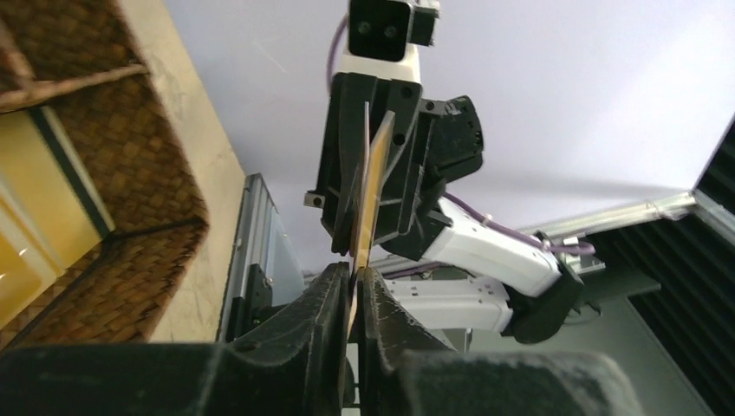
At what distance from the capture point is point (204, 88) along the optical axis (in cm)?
56.0

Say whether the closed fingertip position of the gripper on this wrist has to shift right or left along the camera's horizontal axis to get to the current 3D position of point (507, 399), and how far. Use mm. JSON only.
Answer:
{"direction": "right", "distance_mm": 18}

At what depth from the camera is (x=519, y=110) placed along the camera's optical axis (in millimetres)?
657

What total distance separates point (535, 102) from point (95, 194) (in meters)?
0.644

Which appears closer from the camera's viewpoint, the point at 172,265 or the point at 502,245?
the point at 172,265

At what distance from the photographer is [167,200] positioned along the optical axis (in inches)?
10.10

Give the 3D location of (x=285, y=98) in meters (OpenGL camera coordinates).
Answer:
(-0.136, 0.175, -0.587)

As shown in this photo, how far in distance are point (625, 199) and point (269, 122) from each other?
79.2cm

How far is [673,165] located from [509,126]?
0.422 meters

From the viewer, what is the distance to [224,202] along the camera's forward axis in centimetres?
50.5

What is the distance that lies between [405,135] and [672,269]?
307.8cm

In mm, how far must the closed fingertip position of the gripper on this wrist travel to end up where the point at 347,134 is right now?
103

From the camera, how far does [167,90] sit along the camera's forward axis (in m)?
0.410

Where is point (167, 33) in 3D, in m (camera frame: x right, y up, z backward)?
(-0.244, 0.210, -0.440)

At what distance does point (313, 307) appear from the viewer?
9.9 cm

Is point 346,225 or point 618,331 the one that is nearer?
point 346,225

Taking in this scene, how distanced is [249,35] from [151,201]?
0.357m

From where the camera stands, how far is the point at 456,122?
32.5 centimetres

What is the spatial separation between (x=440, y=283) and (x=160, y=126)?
37.9cm

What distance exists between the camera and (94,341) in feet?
0.581

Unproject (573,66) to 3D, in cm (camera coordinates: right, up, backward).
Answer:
(33.4, 23.8, -61.5)

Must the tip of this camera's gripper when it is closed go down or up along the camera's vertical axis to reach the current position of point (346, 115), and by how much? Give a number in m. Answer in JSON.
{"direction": "up", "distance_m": 0.082}

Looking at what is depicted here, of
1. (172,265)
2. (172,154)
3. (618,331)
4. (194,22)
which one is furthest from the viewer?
(618,331)

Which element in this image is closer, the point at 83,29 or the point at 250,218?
the point at 83,29

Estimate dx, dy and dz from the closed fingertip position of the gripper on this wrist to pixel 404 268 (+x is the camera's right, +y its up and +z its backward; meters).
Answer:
(0.075, -0.100, -0.645)

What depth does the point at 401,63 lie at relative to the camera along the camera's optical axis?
26.6 cm

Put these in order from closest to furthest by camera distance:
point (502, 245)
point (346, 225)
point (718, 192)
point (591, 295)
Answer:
point (346, 225) < point (502, 245) < point (591, 295) < point (718, 192)
